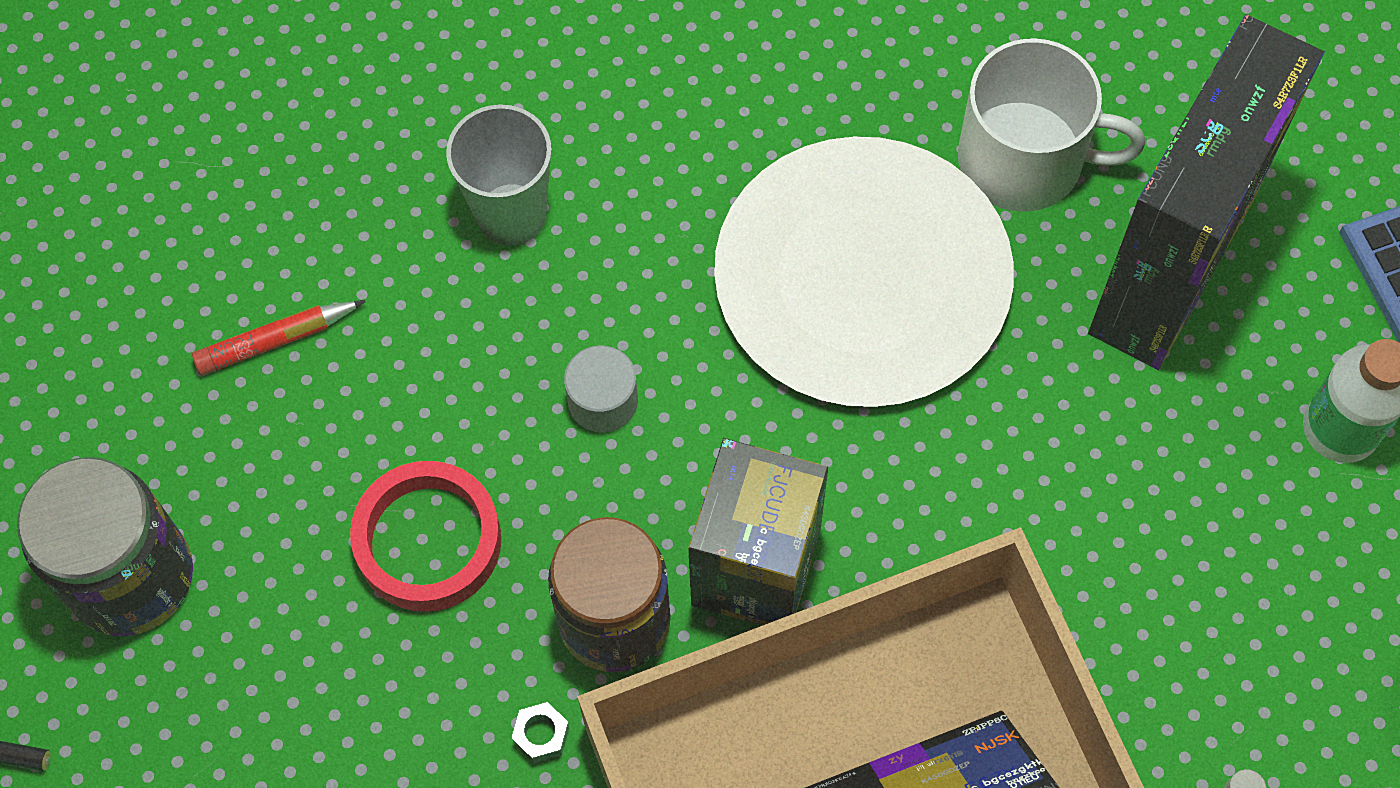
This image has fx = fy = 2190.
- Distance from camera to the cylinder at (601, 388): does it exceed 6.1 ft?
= no
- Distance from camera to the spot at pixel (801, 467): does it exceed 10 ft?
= no
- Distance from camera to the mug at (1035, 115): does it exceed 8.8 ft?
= no
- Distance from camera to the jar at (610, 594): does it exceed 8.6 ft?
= no
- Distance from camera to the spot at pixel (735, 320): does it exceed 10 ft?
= no
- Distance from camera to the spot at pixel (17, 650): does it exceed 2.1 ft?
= yes
